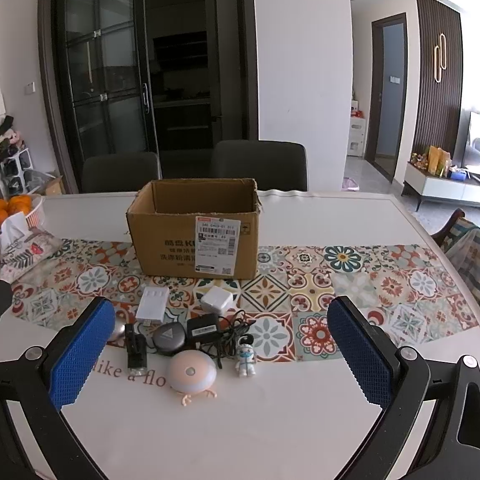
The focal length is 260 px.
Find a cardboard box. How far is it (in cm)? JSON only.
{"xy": [167, 217], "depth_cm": 42.1}
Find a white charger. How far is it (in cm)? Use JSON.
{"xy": [218, 299], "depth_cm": 42.5}
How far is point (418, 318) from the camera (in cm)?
36.2
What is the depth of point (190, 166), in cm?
314.2
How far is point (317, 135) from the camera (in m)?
1.502
